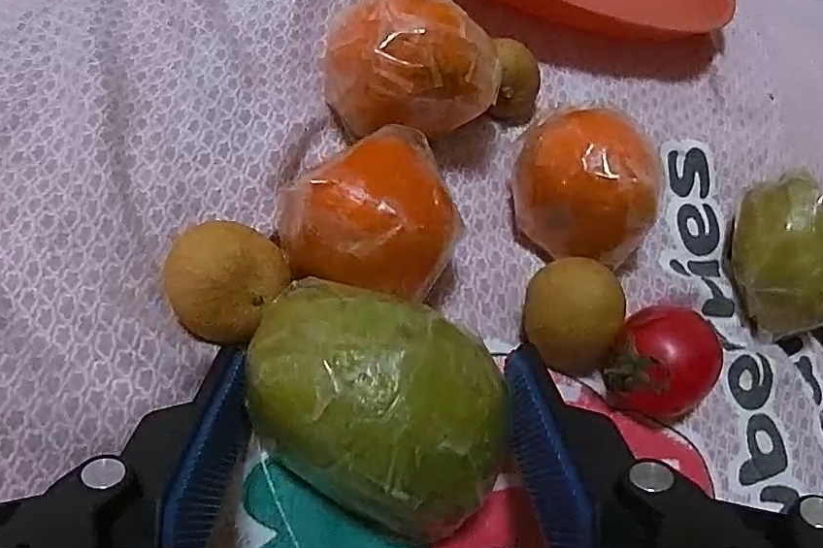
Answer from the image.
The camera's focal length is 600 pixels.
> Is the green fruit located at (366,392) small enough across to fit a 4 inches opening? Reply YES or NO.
YES
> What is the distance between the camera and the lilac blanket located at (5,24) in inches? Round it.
Roughly 6 inches
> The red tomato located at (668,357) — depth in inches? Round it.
Roughly 5 inches
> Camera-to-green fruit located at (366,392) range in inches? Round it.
Roughly 4 inches
